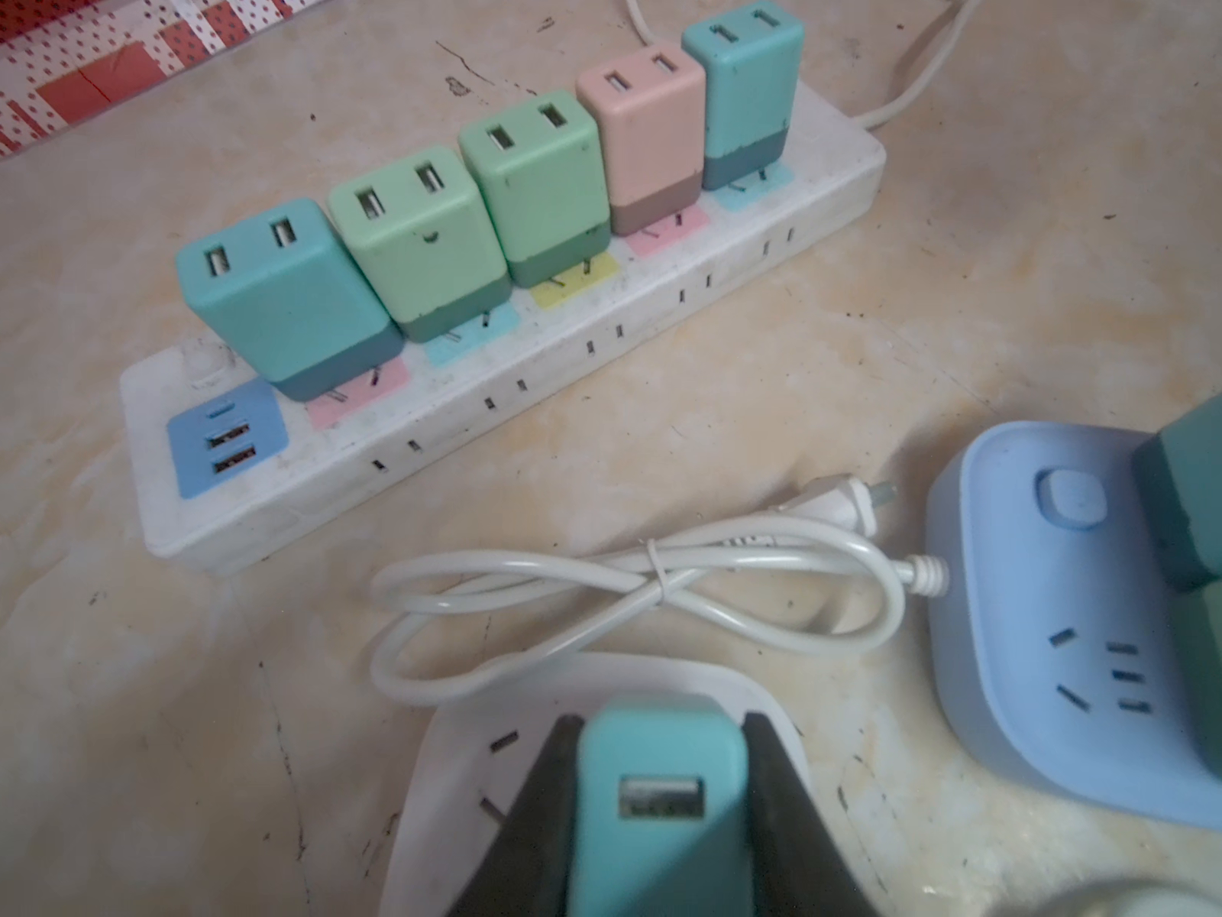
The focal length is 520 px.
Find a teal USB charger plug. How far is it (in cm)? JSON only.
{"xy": [657, 801], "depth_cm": 7.6}
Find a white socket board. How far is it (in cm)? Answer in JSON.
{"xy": [463, 763], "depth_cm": 13.0}
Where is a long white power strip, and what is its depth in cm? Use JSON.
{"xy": [829, 170], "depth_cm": 21.2}
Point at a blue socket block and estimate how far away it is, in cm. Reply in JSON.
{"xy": [1028, 635], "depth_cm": 13.5}
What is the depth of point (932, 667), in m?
0.16
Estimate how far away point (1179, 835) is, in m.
0.14
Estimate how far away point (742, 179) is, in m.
0.21
